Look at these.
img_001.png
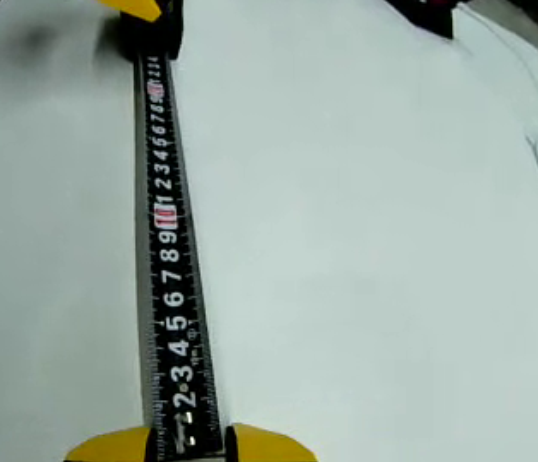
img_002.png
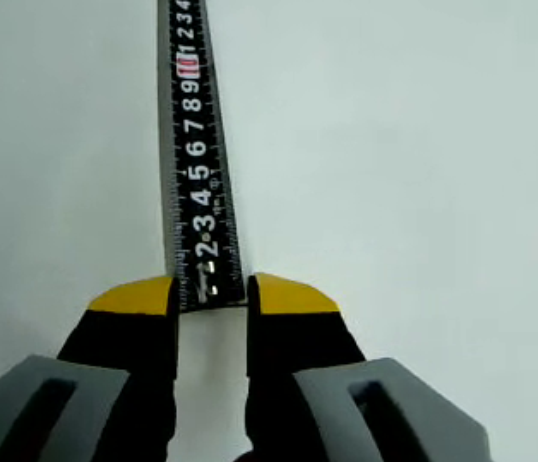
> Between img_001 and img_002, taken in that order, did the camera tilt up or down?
Down
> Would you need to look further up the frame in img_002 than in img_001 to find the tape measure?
Yes
